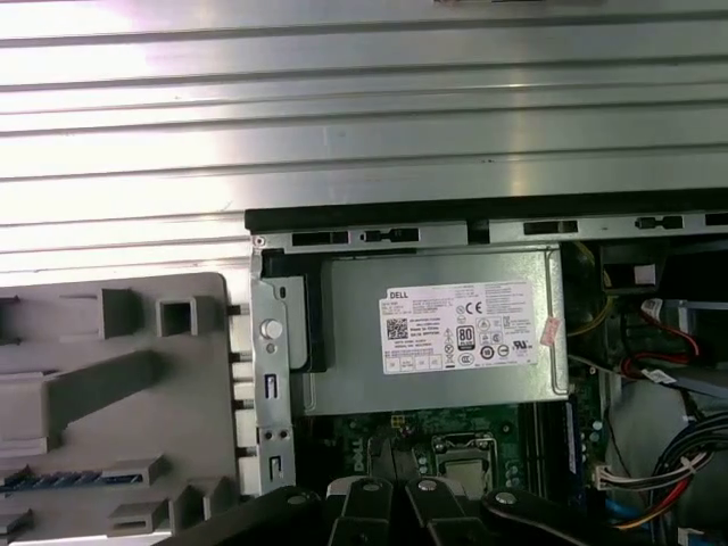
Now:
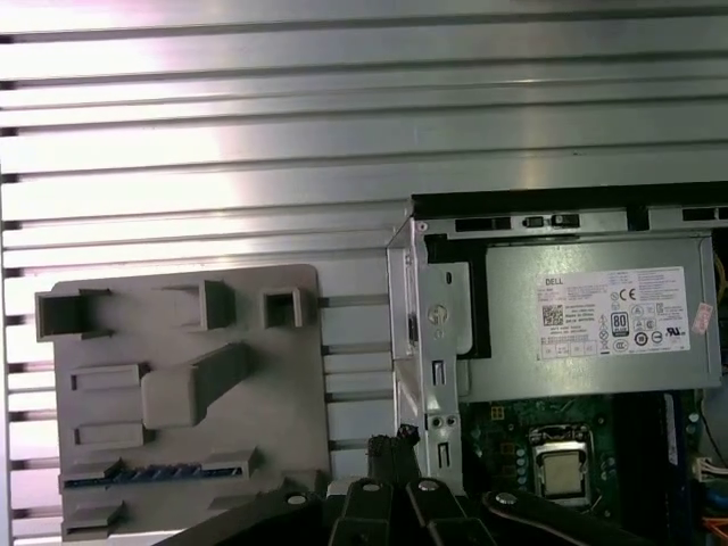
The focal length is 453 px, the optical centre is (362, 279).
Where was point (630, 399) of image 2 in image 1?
[536, 408]
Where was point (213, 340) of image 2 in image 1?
[118, 348]
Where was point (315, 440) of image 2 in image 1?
[221, 447]
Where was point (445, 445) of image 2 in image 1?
[277, 458]
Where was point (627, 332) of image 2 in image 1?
[473, 346]
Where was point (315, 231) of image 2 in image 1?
[224, 239]
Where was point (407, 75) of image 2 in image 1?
[317, 83]
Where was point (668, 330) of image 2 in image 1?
[515, 343]
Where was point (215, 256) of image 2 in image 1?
[128, 264]
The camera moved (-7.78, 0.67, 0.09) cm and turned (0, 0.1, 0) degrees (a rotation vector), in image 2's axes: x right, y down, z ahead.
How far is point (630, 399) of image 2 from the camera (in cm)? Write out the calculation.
Same point in image 1: (536, 408)
Lens distortion: small
Without the rotation = (536, 408) rotated by (0, -0.1, 0) degrees = (535, 408)
Disparity in x = 535 - 630 = -95 px
Pixels from centre = 535 - 362 = 173 px
Depth = (focal length * move right - pixels from centre * move ahead) / disparity = (453 * (-7.78) - 173 * 0.09) / (-95) = (-3524.34 - 15.57) / (-95) = -3539.91 / (-95) = 37.3 cm
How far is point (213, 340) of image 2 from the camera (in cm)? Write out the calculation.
Same point in image 1: (118, 348)
Lens distortion: small
Without the rotation = (118, 348) rotated by (0, -0.1, 0) degrees = (117, 348)
Disparity in x = 117 - 213 = -96 px
Pixels from centre = 117 - 362 = -245 px
Depth = (focal length * move right - pixels from centre * move ahead) / disparity = (453 * (-7.78) - (-245) * 0.09) / (-96) = (-3524.34 - (-22.05)) / (-96) = -3502.29 / (-96) = 36.5 cm
